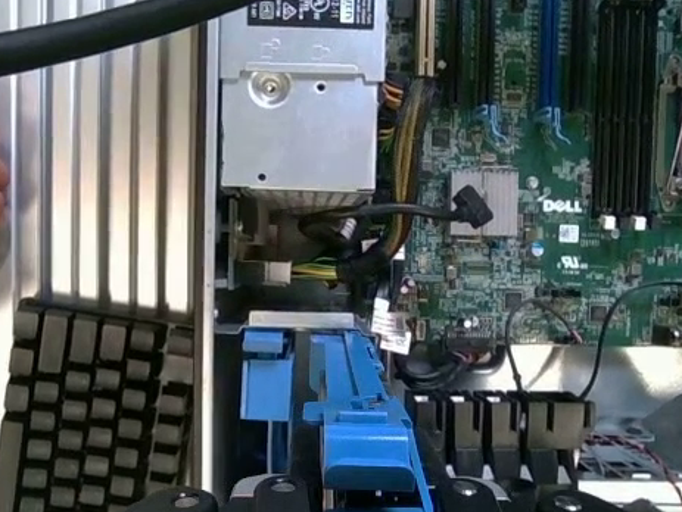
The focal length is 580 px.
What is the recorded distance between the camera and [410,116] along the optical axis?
30.3cm

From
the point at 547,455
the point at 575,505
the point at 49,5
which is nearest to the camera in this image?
the point at 575,505

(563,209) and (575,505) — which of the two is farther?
(563,209)

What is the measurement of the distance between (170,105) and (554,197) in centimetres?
26.8

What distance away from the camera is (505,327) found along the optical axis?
1.212 ft

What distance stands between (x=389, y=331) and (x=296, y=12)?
0.17 meters

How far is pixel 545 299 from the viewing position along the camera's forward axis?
395mm

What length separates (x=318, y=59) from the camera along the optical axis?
23.5 cm

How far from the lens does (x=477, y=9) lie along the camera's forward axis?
389 mm

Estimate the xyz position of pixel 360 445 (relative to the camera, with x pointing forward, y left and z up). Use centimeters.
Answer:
(11.5, -0.4, -3.8)

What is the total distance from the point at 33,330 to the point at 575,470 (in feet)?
1.10

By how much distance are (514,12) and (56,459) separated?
0.42 m

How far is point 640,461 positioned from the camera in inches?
13.78

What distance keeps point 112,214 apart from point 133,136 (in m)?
0.06

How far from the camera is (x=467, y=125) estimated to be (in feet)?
1.28

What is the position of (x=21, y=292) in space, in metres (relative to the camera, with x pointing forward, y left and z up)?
(0.391, 0.222, -0.025)

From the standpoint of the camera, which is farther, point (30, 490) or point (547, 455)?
point (30, 490)

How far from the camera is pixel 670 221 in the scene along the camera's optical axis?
1.315 feet

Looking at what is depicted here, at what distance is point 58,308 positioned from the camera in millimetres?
376

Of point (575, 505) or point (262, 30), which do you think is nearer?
point (575, 505)

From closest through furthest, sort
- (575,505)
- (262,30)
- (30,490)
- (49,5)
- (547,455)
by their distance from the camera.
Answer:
(575,505)
(262,30)
(547,455)
(30,490)
(49,5)

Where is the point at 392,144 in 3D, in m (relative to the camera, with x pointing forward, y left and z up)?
(0.313, -0.027, 0.059)

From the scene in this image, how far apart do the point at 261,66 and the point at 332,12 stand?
0.04 metres
